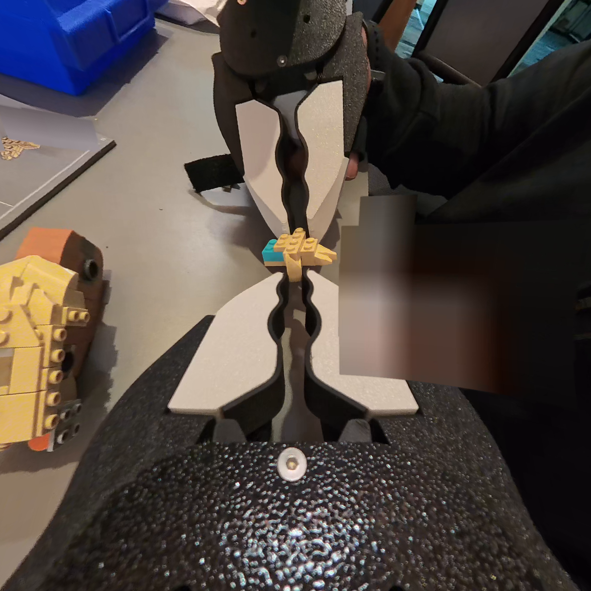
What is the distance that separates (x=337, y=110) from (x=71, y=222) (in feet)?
0.62

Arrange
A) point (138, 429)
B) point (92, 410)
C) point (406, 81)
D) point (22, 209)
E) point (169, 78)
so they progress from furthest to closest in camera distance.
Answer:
point (169, 78) → point (406, 81) → point (22, 209) → point (92, 410) → point (138, 429)

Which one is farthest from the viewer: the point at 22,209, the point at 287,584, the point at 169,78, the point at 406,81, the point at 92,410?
the point at 169,78

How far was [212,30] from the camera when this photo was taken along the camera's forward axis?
13.86 inches

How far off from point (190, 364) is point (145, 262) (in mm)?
129

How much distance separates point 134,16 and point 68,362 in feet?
1.13

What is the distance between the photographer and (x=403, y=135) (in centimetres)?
25.6

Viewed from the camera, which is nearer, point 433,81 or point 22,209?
point 22,209

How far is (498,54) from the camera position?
1.762 ft

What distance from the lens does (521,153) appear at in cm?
25.0

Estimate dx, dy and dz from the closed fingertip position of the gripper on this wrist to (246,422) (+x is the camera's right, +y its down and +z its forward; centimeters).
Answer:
(-1.3, 4.6, -7.4)

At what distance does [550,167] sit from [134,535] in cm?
35.8

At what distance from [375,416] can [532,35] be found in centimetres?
82.7

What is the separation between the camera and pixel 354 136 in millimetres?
140

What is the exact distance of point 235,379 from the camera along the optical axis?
0.07 m

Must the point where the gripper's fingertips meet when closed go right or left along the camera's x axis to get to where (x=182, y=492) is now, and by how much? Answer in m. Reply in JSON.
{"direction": "left", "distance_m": 0.020}

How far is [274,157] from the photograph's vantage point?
150mm

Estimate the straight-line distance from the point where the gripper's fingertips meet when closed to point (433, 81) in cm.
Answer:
26.2

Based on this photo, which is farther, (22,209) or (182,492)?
(22,209)

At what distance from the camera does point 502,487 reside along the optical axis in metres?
0.05

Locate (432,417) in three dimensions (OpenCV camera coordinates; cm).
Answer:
(3.4, 3.0, 6.1)

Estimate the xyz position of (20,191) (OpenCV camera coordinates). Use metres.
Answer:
(-0.187, -0.071, 0.168)

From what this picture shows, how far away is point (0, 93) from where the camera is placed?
0.21m

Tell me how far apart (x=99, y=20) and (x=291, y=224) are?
10.00 inches

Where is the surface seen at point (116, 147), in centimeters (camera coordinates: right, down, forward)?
(-15.3, -12.7, 21.2)

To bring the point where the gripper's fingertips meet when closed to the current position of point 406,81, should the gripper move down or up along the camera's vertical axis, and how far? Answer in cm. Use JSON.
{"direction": "up", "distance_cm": 18.7}

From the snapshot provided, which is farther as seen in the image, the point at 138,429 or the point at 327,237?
the point at 327,237
